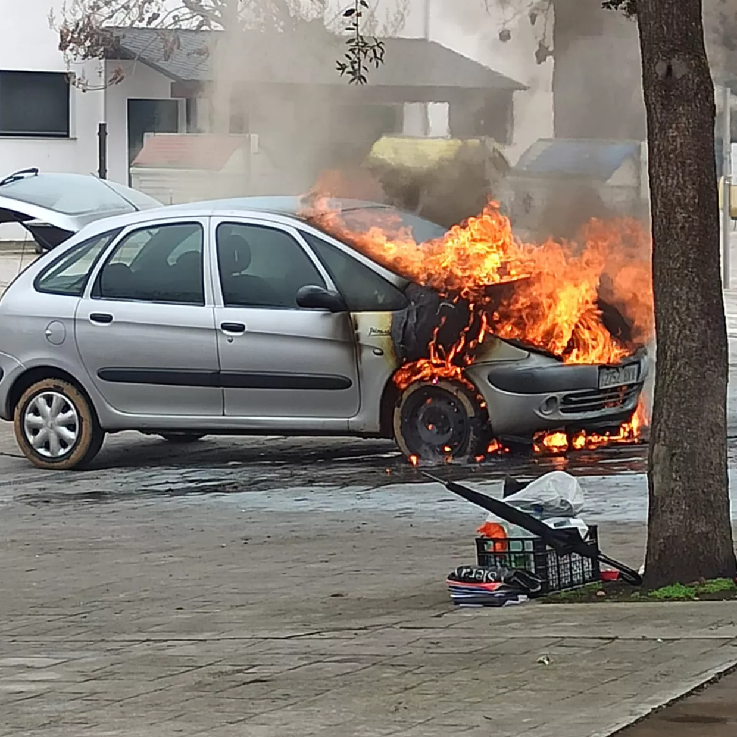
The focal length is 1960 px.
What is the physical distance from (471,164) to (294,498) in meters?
3.50

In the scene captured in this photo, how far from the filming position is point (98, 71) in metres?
37.6

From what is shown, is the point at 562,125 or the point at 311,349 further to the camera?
the point at 562,125

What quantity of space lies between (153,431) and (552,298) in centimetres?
275

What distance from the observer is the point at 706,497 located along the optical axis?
805 cm

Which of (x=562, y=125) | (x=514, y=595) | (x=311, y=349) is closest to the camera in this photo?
(x=514, y=595)

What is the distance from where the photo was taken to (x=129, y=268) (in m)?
12.9

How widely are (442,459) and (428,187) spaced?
2.31m

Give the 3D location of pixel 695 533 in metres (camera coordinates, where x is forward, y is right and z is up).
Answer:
(8.06, 1.34, -0.68)

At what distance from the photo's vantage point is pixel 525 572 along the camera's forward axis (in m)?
8.31

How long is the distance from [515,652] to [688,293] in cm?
171

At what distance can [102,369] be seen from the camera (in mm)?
12729

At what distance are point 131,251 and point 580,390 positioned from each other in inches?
122

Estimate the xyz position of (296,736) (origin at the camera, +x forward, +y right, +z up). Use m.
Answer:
(6.12, -0.22, -1.15)

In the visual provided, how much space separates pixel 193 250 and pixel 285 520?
2588mm

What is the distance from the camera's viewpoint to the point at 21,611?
28.3 feet

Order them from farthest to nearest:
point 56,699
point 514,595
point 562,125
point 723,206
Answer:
point 723,206, point 562,125, point 514,595, point 56,699

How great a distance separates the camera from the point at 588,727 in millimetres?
6109

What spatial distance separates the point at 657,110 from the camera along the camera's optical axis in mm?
7927

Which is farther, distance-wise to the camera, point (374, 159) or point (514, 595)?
point (374, 159)

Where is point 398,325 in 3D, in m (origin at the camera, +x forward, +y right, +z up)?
(12.13, 0.19, 0.26)

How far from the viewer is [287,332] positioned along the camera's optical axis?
12323 mm

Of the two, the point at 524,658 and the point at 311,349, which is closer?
the point at 524,658
